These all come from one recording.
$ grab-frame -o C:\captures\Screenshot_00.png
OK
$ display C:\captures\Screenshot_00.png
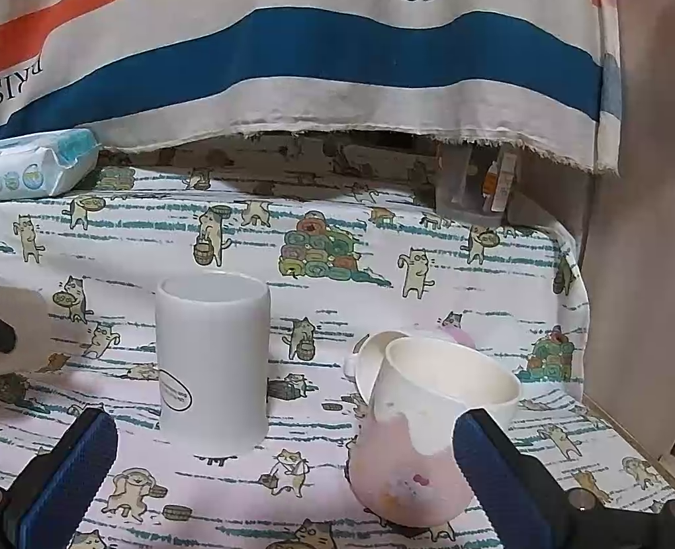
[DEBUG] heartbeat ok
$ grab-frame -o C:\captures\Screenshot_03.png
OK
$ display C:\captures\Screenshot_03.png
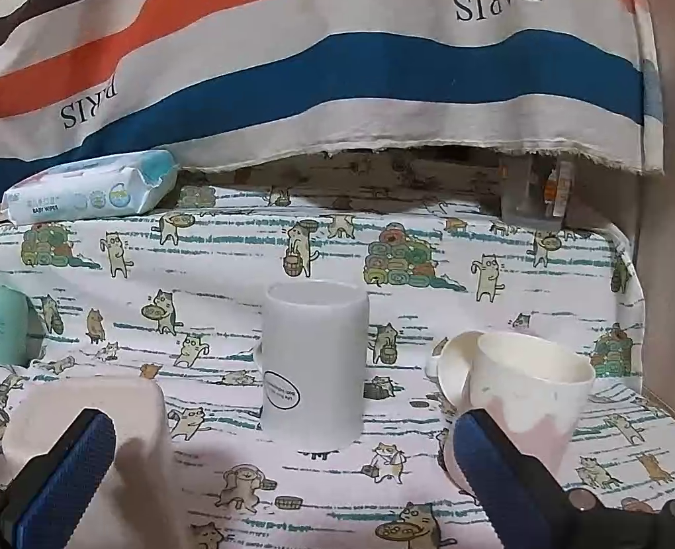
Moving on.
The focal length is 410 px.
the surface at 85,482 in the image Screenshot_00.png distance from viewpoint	7 cm.
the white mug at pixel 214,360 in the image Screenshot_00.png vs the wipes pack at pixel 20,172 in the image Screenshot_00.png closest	The white mug.
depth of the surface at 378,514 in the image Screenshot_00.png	21 cm.
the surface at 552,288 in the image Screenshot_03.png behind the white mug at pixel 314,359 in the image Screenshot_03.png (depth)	16 cm.
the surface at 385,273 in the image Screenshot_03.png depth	41 cm.
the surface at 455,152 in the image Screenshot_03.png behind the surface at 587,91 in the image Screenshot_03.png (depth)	24 cm.
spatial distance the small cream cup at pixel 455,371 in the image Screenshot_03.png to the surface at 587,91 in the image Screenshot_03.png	30 cm.
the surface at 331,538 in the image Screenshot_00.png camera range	19 cm.
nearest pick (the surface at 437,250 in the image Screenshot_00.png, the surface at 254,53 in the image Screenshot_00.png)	The surface at 254,53 in the image Screenshot_00.png.
